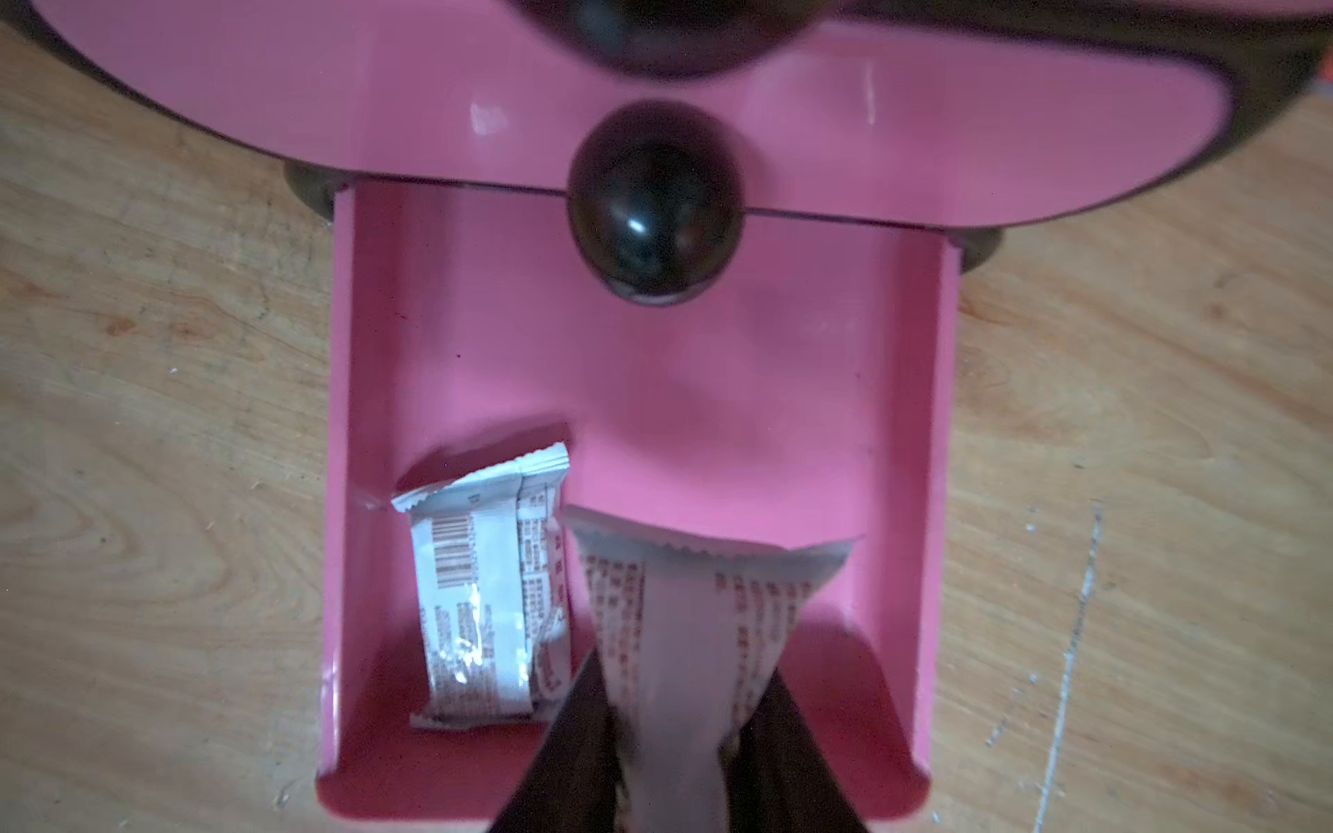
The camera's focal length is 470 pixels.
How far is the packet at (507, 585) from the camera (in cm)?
14.1
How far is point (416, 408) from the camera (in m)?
0.164
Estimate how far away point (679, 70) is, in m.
0.065
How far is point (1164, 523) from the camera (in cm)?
18.8
